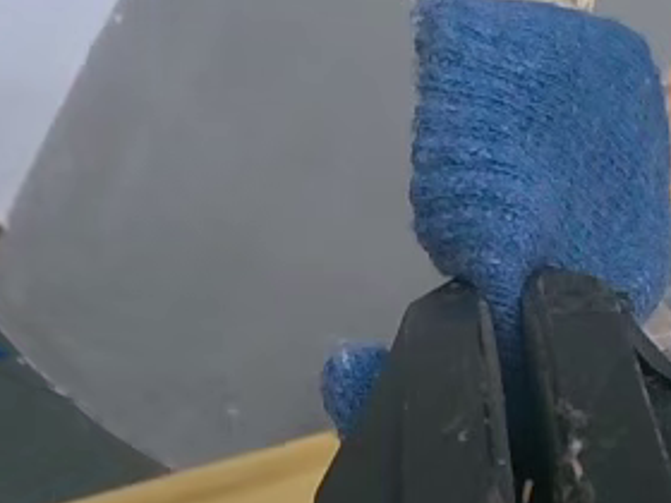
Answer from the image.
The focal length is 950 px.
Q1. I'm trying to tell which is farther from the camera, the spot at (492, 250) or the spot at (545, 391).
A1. The spot at (492, 250)

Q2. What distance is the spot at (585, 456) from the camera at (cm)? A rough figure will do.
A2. 6 centimetres

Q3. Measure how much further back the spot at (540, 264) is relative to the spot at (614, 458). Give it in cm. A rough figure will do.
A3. 3 centimetres

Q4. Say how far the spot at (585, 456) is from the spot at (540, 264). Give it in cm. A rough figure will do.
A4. 4 centimetres

